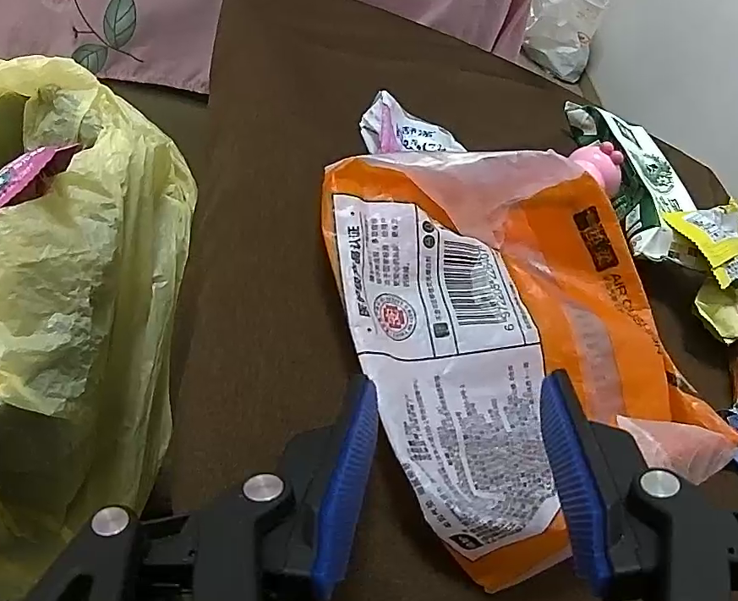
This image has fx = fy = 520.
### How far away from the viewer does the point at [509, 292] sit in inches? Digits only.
6.8

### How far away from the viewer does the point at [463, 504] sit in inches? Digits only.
5.4

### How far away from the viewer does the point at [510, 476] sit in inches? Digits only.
5.6

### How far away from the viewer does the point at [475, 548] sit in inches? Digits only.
5.3

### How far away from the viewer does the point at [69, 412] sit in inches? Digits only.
6.3

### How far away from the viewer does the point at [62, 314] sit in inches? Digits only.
6.3

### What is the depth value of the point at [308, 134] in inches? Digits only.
9.2

